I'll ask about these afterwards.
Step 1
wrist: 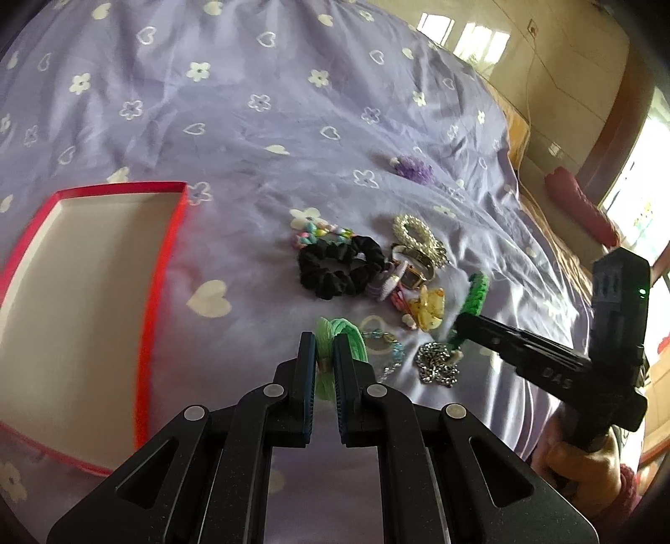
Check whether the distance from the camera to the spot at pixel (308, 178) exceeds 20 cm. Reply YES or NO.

YES

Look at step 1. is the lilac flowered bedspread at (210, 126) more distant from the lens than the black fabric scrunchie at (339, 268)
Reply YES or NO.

YES

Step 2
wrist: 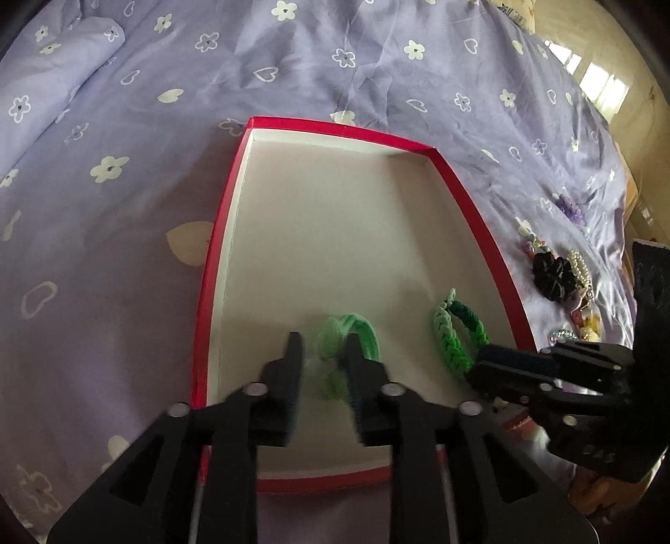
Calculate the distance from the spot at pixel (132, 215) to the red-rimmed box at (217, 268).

9.9 cm

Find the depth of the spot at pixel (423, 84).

35.1 cm

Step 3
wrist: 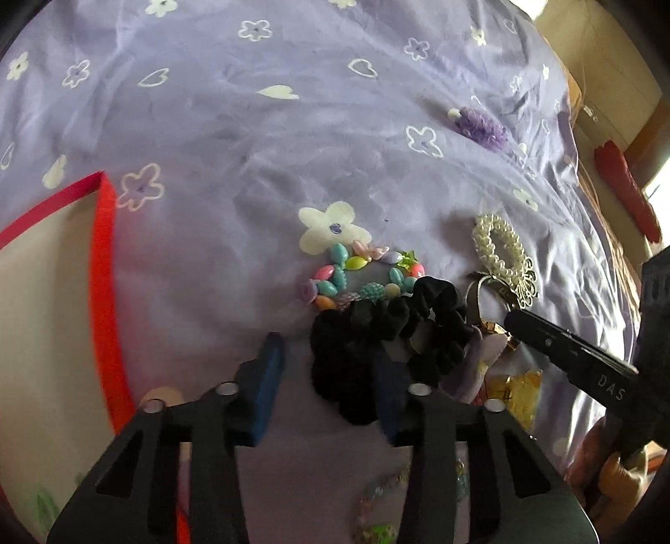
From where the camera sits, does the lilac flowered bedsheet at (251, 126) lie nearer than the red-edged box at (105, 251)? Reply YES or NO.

NO

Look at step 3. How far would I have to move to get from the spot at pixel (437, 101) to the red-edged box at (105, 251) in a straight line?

38.9 cm

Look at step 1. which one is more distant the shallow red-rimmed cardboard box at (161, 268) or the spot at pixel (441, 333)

The spot at pixel (441, 333)

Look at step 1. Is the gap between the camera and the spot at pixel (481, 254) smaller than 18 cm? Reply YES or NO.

NO

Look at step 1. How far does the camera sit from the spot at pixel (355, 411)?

7.3 cm

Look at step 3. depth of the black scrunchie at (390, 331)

11.1 cm

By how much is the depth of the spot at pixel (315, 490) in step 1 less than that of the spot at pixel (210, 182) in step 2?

7.9 cm

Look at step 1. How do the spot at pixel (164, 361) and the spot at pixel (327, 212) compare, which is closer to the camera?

The spot at pixel (164, 361)

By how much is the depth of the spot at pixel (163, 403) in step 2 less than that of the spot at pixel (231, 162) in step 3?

5.8 cm

